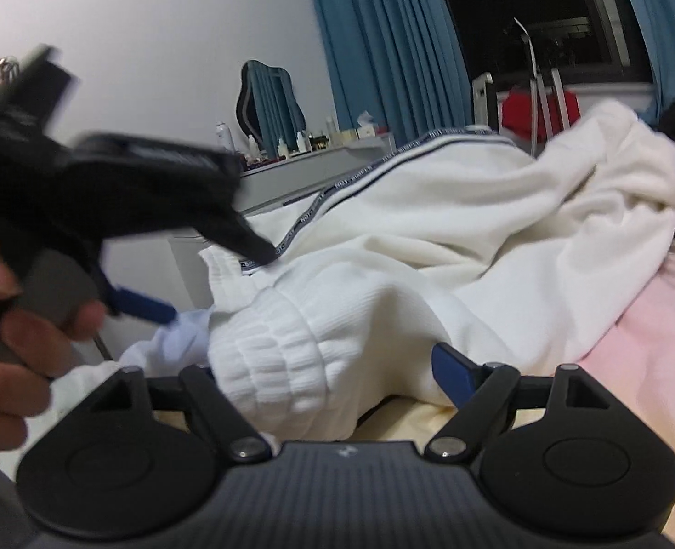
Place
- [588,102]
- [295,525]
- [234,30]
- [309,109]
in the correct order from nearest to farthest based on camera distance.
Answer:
[295,525]
[588,102]
[234,30]
[309,109]

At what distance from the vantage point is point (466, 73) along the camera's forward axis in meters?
1.498

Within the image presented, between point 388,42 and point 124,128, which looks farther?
point 388,42

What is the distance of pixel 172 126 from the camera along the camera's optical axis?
1413 millimetres

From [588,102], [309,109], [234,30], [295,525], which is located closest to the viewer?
[295,525]

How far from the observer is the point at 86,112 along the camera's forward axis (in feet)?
3.592

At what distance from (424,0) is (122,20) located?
1584mm

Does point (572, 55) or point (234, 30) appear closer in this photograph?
point (572, 55)

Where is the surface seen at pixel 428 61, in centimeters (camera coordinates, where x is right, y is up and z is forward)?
(49.4, 117.2, 157.0)

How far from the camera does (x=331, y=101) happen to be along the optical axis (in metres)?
2.098

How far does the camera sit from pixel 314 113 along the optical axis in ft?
6.590

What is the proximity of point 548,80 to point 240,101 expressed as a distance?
1.516 m

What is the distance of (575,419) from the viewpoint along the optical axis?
53 millimetres

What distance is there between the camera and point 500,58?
1.413 meters

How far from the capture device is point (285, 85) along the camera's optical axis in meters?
1.779

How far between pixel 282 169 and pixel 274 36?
3.324 ft

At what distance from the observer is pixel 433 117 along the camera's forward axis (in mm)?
1717

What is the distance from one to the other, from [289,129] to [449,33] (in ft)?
3.515

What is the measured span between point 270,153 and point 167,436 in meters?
1.892

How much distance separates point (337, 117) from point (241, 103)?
75.6 cm

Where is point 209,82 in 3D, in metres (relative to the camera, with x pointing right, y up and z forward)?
(-0.677, 0.996, 1.491)

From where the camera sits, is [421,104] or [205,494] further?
[421,104]

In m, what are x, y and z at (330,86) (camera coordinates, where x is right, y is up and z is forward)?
(-0.056, 1.273, 2.065)
